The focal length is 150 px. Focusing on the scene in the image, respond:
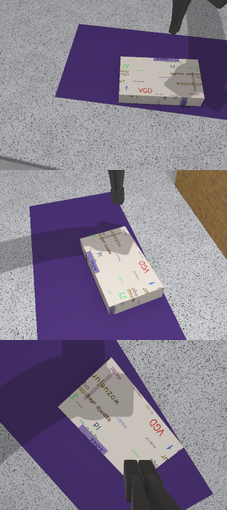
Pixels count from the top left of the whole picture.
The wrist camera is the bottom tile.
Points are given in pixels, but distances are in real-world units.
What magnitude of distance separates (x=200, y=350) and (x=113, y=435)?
0.222 meters

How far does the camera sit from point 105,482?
1.057 feet

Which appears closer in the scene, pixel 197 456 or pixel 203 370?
pixel 203 370

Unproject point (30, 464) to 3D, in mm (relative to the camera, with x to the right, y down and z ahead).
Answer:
(-175, 83, 311)

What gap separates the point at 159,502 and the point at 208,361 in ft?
0.987

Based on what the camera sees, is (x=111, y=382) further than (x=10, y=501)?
No

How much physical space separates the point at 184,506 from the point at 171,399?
0.247 m

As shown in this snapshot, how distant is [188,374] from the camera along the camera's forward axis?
277mm

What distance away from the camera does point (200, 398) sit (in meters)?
0.286

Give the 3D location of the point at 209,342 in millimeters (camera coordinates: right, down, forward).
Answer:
(172, -149, 265)

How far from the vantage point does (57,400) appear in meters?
0.284

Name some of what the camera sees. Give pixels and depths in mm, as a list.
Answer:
- box (119, 419): 255 mm

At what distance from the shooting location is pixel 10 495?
32.6 centimetres

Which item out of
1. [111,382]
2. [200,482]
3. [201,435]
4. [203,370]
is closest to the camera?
[111,382]

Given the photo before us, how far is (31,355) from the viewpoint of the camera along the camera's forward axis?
0.267 m

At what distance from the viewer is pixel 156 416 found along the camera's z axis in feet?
0.834

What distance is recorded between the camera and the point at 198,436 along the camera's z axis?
11.92 inches

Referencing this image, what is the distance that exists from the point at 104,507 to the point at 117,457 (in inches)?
5.80
